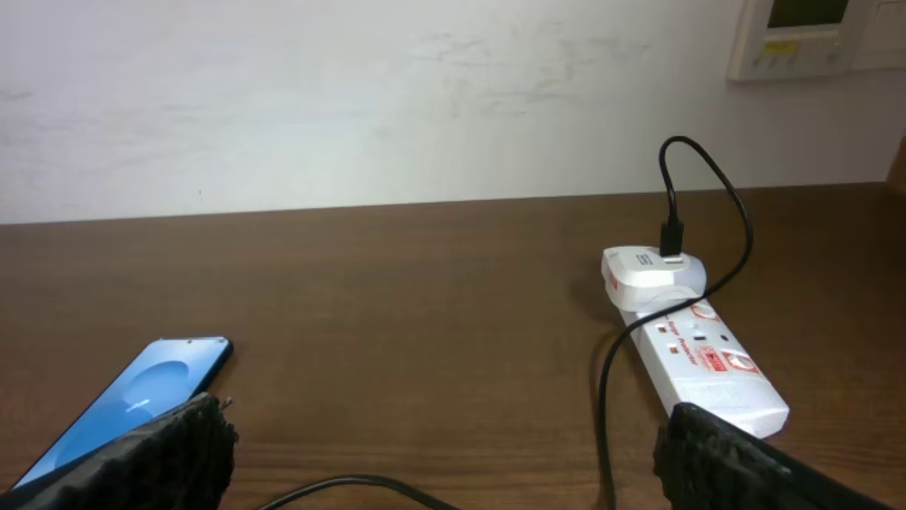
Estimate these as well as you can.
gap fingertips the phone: 33.5 centimetres
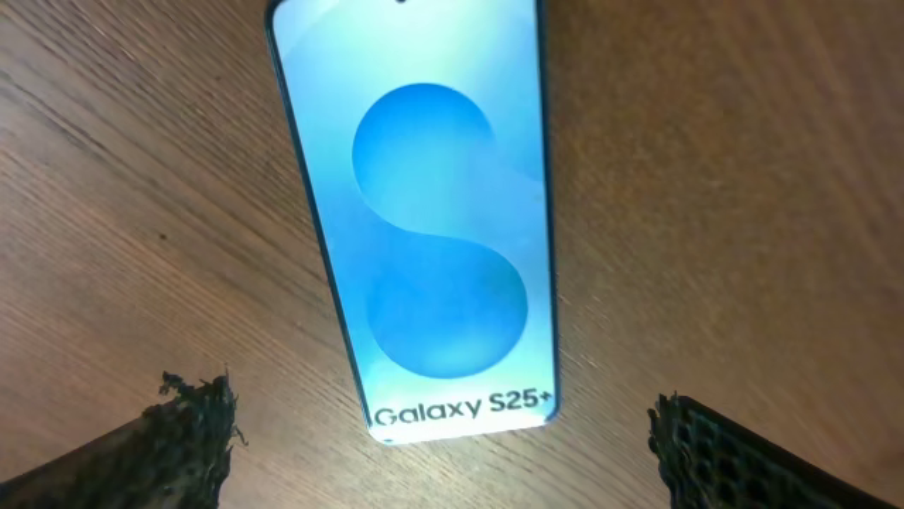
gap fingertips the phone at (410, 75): 9.2 centimetres
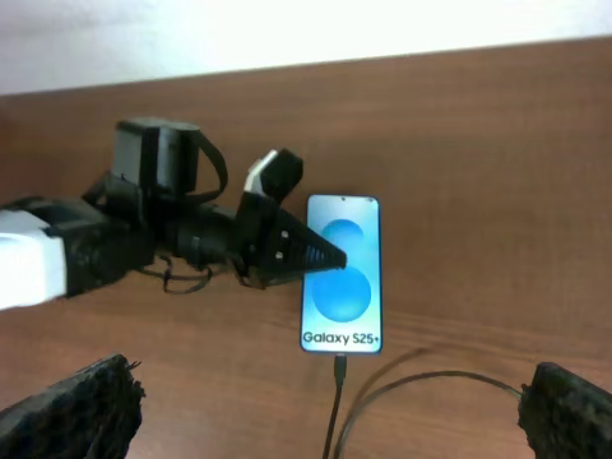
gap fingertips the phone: 29.9 centimetres
